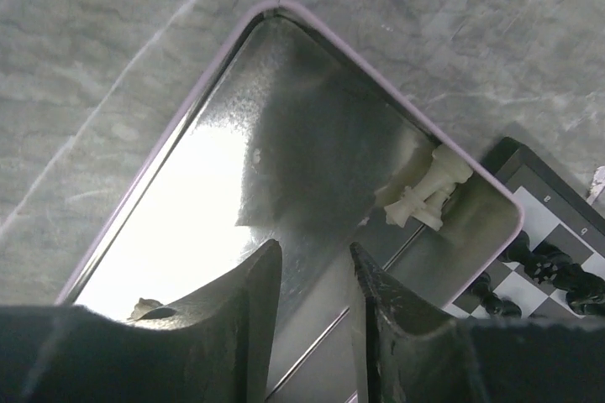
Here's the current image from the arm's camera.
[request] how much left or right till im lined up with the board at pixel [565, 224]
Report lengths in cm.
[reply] 12.1cm right
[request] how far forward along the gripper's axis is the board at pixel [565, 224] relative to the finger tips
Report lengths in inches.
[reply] about 0.9in
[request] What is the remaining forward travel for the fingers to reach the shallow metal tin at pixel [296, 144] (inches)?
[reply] about 1.4in
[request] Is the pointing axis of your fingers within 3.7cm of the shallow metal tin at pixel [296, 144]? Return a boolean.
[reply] true
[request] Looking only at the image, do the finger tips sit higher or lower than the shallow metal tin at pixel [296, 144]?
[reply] lower
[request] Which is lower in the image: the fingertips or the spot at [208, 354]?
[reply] the spot at [208, 354]
